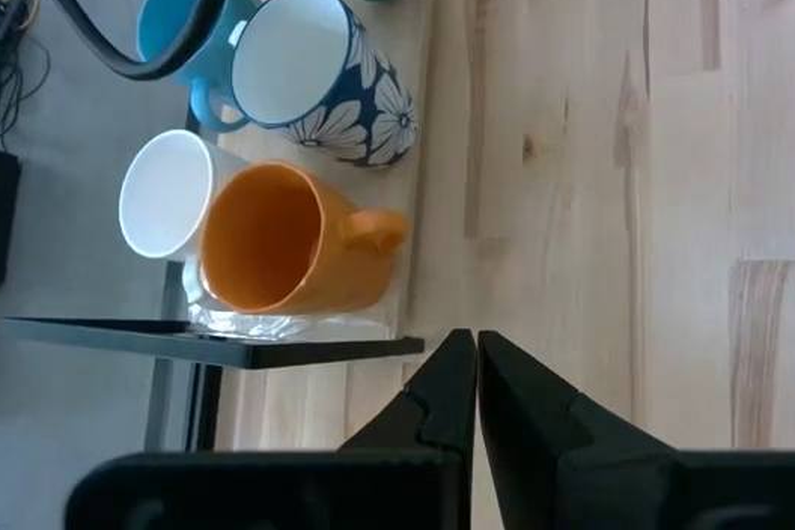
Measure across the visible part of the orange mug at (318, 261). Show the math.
Actual span ≈ 12.0 cm
Opposite edges: (208, 213), (385, 291)
Span in the image = √((385 - 208)² + (291 - 213)²) = 193 px
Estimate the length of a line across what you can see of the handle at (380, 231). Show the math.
Actual span ≈ 3.7 cm
Opposite edges: (339, 227), (406, 235)
Span in the image = √((406 - 339)² + (235 - 227)²) = 67 px
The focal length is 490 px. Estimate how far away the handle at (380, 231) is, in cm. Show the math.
Distance = focal length · actual span / span in the image = 490 · 3.7 / 67 = 27.1 cm
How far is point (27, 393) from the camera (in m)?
1.962
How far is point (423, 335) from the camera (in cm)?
37.5
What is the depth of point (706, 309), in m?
0.302
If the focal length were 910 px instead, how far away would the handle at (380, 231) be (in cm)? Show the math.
Distance = focal length · actual span / span in the image = 910 · 3.7 / 67 = 50.3 cm
